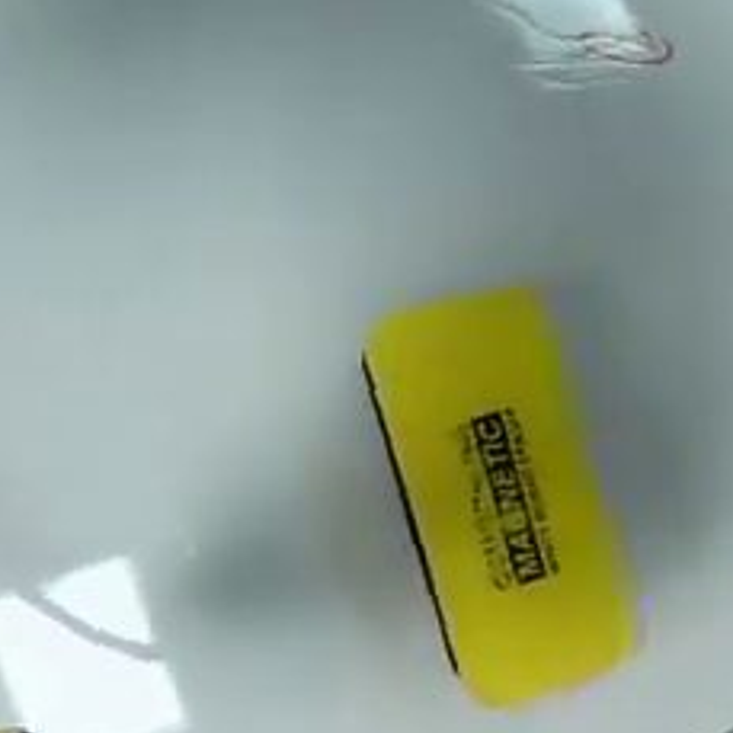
In the real world, the longest dimension of the yellow eraser at column 523, row 561 is about 4.3 inches.
The range from the camera to the yellow eraser at column 523, row 561 is 6.9 inches.
The estimated width of the yellow eraser at column 523, row 561 is 2.0 inches.
